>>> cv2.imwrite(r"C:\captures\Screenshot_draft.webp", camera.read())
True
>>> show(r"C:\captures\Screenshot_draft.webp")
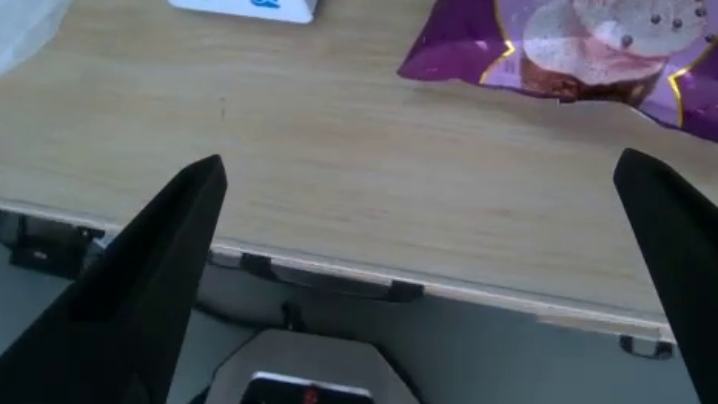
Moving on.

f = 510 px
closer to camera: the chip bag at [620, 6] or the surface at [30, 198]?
the chip bag at [620, 6]
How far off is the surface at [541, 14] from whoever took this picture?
219 millimetres
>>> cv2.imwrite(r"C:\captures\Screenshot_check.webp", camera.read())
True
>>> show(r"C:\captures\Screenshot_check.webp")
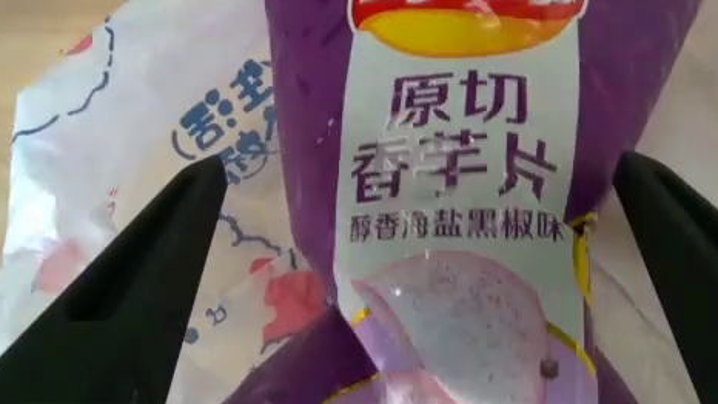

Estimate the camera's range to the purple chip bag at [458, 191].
110 millimetres
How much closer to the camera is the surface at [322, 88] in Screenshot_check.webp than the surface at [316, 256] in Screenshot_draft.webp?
133 millimetres
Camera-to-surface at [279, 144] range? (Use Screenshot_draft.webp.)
275 millimetres
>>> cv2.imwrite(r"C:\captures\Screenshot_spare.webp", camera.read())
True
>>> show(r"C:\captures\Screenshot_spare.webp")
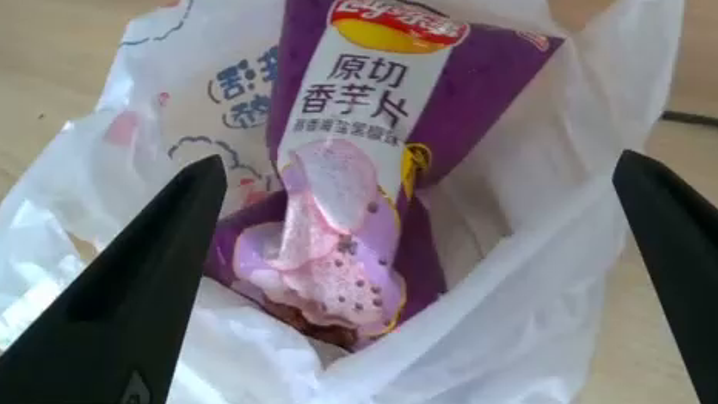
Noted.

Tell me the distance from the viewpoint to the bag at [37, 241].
231 millimetres
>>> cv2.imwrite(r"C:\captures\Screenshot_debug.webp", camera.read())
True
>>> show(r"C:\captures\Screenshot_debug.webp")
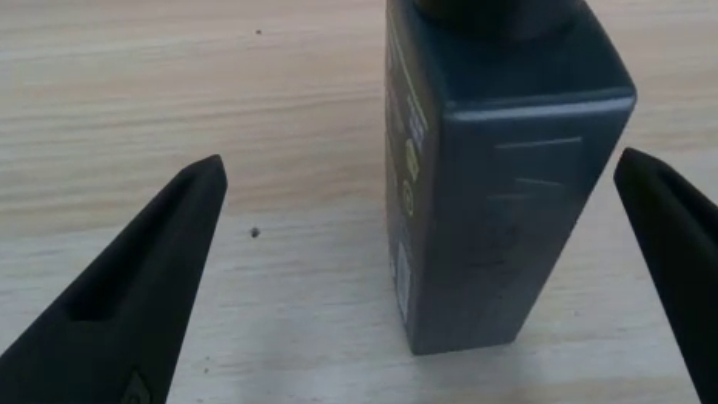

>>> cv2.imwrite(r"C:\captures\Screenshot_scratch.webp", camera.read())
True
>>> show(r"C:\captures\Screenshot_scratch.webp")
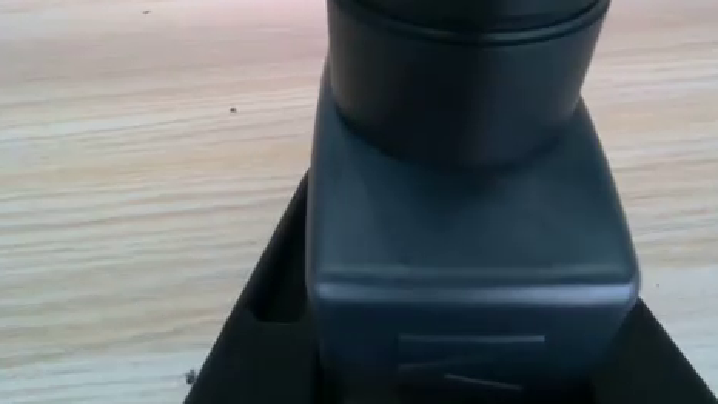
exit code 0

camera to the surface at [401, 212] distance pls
68 millimetres
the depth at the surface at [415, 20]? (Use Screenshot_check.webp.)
122 millimetres
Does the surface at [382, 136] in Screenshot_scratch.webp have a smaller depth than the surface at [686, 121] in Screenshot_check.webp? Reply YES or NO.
YES
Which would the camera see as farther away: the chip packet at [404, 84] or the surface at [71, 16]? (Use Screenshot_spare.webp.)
the surface at [71, 16]
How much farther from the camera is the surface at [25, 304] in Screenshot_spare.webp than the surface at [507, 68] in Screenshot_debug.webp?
138 millimetres
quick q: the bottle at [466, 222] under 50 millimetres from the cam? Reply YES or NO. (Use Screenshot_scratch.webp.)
NO
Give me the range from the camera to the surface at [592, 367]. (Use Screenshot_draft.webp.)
1030 millimetres
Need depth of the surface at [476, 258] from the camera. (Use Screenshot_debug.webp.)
115 millimetres
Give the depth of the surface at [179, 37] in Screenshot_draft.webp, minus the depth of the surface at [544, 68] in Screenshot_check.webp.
185 millimetres
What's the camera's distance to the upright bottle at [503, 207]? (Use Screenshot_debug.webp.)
100 millimetres
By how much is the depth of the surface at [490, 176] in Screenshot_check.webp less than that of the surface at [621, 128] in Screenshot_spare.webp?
115 millimetres
